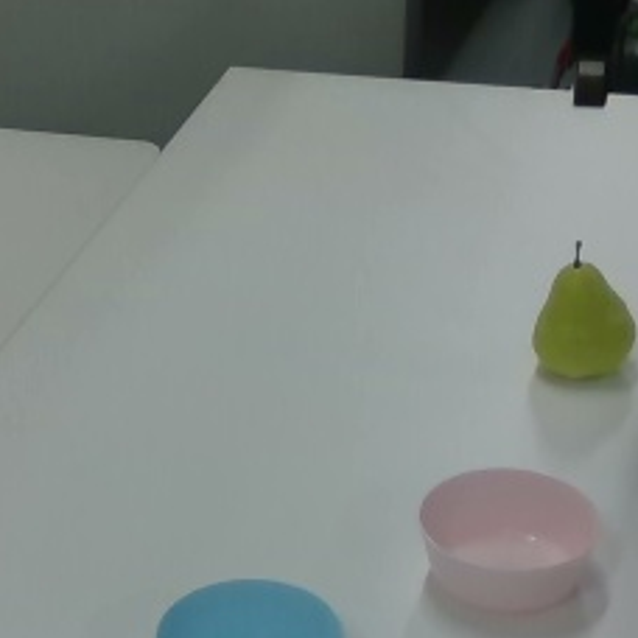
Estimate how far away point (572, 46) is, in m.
1.11
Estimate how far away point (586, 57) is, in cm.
112.3
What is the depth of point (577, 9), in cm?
109.3
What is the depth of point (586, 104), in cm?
115.2
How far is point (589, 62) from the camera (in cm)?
112.7
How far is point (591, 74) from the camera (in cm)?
113.1
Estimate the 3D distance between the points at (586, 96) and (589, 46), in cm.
4.5
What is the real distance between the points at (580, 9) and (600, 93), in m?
0.07
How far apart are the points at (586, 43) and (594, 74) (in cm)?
3.1
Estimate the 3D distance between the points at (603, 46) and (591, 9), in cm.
2.4
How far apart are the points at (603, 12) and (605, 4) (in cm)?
0.5
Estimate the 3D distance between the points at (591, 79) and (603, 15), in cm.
5.3
